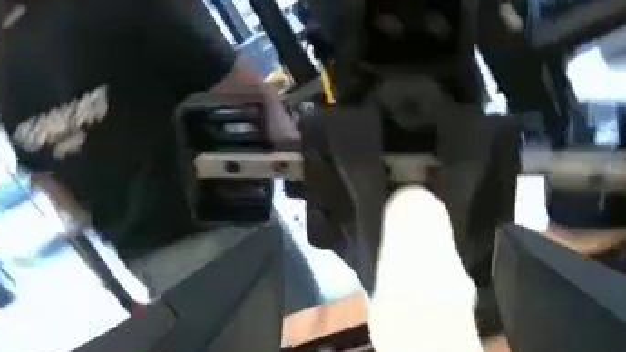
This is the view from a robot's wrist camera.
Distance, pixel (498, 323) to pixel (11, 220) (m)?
4.22 metres

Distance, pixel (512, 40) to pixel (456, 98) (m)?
0.75 metres

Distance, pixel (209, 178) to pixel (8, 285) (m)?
4.76 metres

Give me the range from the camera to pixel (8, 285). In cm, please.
439 centimetres

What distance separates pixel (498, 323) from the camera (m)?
0.67 metres

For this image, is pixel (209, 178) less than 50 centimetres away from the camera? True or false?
True

